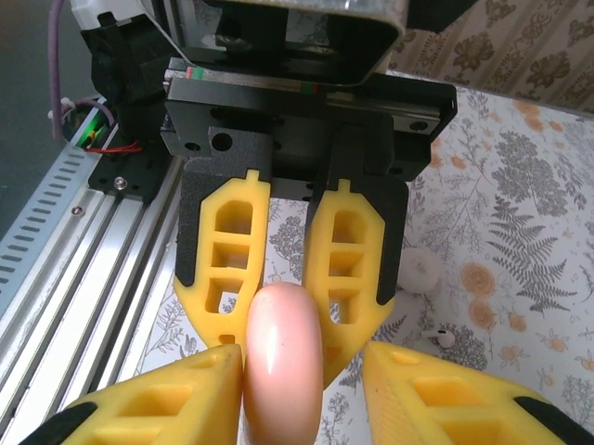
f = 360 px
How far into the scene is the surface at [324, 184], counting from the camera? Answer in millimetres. 113 millimetres.
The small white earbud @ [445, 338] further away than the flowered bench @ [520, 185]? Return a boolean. False
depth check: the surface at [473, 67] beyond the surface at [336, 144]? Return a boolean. True
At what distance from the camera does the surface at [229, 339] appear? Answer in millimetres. 110 millimetres.
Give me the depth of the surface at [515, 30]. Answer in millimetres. 592 millimetres.
